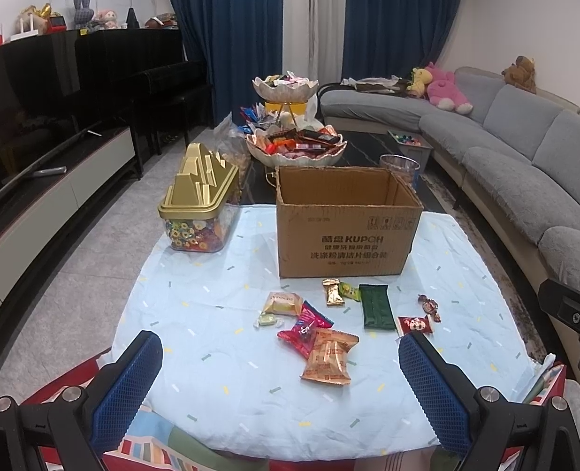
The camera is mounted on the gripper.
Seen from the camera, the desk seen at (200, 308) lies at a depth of 446 millimetres.
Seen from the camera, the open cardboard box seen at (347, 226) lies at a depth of 440 millimetres.
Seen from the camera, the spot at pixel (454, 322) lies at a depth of 422 millimetres.
